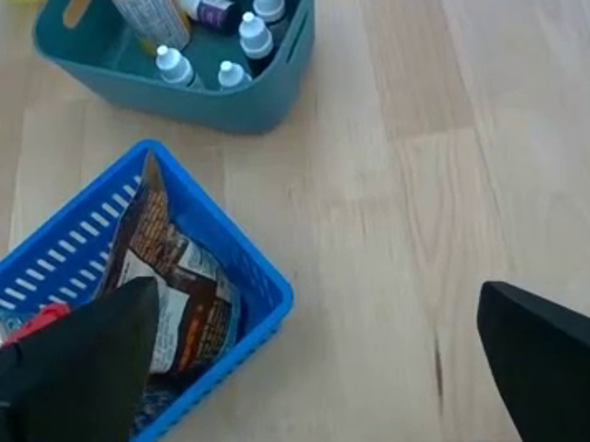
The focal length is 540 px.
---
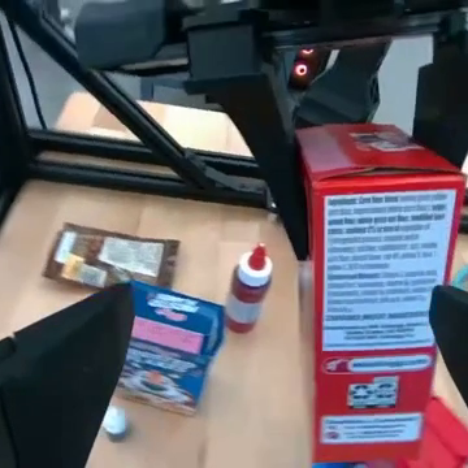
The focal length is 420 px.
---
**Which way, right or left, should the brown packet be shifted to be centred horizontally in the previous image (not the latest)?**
right

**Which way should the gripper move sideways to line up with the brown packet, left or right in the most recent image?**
left

